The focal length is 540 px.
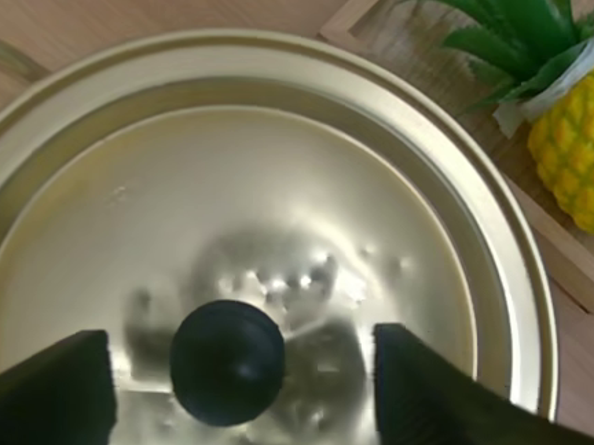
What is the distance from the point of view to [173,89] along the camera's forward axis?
0.139 metres

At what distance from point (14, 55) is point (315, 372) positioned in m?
0.163

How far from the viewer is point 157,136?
14.2 centimetres

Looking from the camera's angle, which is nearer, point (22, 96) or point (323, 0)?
point (22, 96)

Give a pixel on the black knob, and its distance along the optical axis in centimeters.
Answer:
(227, 361), 11.9 centimeters

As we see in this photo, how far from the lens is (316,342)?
13.6cm

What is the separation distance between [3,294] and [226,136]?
70mm

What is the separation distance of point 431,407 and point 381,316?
0.183ft

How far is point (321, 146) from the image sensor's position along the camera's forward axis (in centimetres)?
14.6

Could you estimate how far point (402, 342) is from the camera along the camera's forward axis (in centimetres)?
10.9

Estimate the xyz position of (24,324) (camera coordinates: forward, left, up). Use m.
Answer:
(0.135, 0.069, -0.026)

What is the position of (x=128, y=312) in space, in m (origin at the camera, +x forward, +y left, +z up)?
(0.134, 0.042, -0.023)

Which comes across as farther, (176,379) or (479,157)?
(479,157)

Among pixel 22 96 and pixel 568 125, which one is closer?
pixel 22 96

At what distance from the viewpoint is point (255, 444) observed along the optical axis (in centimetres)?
13.1

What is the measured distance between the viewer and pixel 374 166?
0.482 ft

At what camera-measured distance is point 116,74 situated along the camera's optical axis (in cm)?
13.5

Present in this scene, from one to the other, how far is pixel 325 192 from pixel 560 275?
0.126m
